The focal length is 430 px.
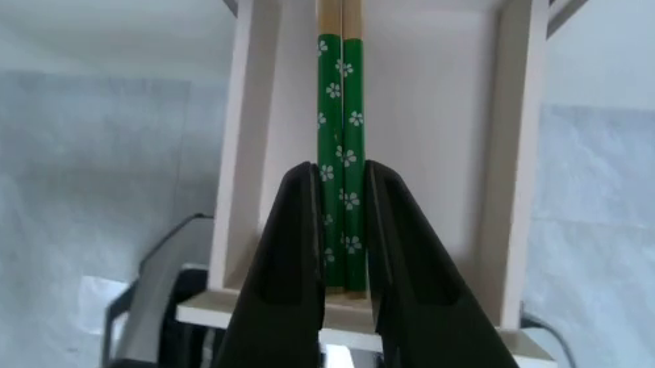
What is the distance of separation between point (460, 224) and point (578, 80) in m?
0.317

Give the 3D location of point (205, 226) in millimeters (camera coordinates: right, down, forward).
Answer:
(-234, 83, 820)

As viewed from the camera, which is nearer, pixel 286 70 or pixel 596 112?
pixel 286 70

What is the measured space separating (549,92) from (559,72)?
120 mm

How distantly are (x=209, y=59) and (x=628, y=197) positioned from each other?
94.4cm

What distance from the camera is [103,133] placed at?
3.605ft

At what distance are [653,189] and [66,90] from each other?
1.432 metres

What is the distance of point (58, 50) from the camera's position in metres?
0.744

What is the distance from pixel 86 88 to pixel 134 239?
0.414m

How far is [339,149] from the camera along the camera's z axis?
0.430ft

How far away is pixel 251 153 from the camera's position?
0.588m

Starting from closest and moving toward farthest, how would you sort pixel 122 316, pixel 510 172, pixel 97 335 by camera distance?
1. pixel 510 172
2. pixel 122 316
3. pixel 97 335

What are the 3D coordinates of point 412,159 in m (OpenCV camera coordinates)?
(0.126, -0.036, 0.650)

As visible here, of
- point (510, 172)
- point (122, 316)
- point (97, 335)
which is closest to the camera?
point (510, 172)

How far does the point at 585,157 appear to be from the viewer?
3.198 feet

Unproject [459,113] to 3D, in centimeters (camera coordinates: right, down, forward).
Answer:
(19.4, -10.3, 64.2)

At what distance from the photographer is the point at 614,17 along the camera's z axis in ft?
1.606

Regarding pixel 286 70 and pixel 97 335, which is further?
pixel 97 335

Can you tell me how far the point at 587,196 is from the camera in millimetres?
997

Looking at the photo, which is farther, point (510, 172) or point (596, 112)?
point (596, 112)

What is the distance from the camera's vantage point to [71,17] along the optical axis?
58.5 centimetres

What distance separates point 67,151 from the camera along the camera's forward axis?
3.653ft

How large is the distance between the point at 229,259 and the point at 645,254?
3.173ft
